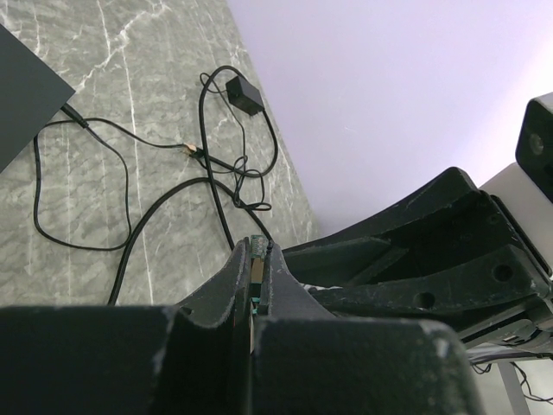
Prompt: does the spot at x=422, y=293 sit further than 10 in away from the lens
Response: no

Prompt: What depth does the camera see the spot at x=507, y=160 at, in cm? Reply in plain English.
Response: The spot at x=507, y=160 lies at roughly 61.3 cm from the camera.

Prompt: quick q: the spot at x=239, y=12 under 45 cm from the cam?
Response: no

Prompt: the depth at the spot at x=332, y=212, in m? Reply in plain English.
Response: The z-distance from the camera to the spot at x=332, y=212 is 0.777 m.

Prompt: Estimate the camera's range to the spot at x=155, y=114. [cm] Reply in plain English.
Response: The distance from the camera to the spot at x=155, y=114 is 42.1 cm.

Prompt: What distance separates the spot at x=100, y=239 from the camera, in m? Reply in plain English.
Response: The distance between the lens and the spot at x=100, y=239 is 0.306 m.

